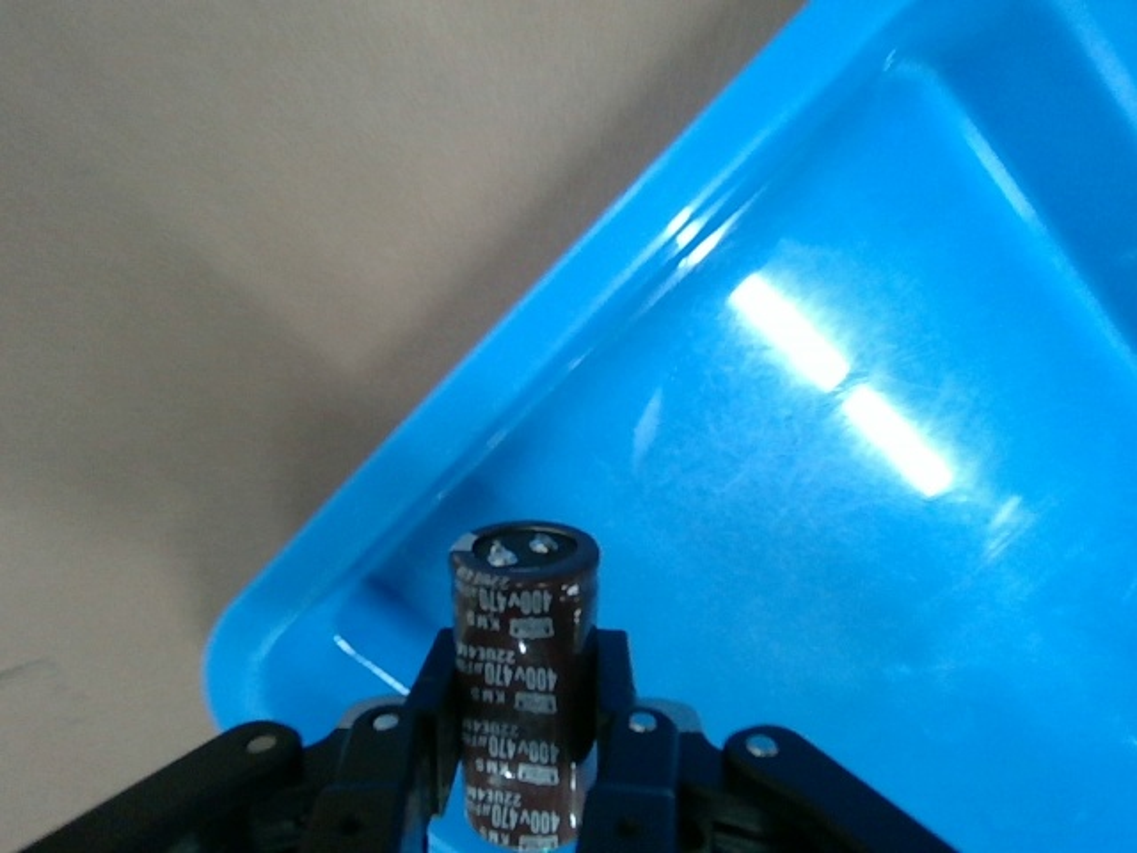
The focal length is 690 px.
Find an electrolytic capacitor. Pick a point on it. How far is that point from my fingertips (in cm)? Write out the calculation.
Where the fingertips would meet: pixel (530, 694), depth: about 16.4 cm
Electrolytic capacitor: pixel (524, 685), depth: about 13.1 cm
Ahead = object depth - fingertip depth = 13.1 - 16.4 = -3.3 cm
Right of the fingertips: about 0.1 cm
Down from the fingertips: about -1.4 cm
Total distance = sqrt(ahead^2 + right^2 + down^2) = sqrt((-3.3)^2 + 0.1^2 + (-1.4)^2) = 3.6 cm
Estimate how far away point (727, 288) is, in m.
0.17
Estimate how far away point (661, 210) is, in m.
0.13
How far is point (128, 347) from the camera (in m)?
0.17
